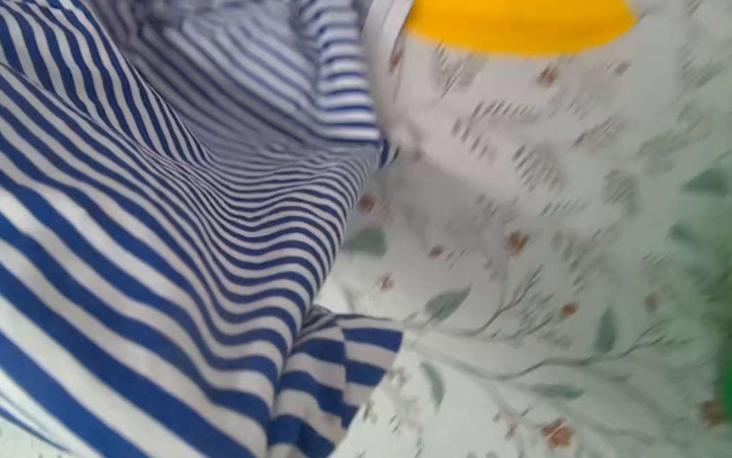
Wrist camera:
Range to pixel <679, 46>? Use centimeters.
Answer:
around 38.1 cm
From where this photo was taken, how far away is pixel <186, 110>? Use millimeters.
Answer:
around 272 mm
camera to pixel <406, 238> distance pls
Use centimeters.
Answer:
around 31.1 cm
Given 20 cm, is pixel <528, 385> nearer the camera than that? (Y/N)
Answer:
N
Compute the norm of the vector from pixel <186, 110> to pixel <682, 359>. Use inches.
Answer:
around 13.0 in
